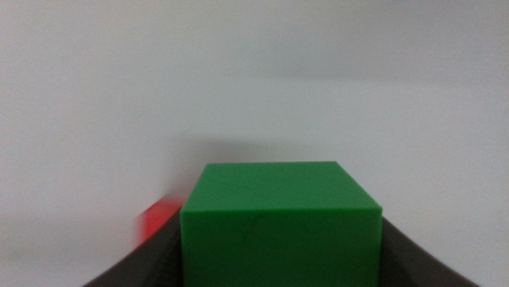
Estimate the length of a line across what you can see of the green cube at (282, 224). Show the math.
True size: about 5.5 cm
Opposite edges: (181, 224), (381, 224)
Size in the image = 381 - 181 = 200 px
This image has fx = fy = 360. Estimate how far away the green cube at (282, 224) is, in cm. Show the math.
Distance from the camera = focal length * true size / size in the image = 360 * 5.5 / 200 = 9.9 cm
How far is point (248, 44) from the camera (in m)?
0.245
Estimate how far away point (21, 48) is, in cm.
23.7
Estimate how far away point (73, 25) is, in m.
0.238
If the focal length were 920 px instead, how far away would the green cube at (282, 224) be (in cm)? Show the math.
Distance from the camera = focal length * true size / size in the image = 920 * 5.5 / 200 = 25.3 cm
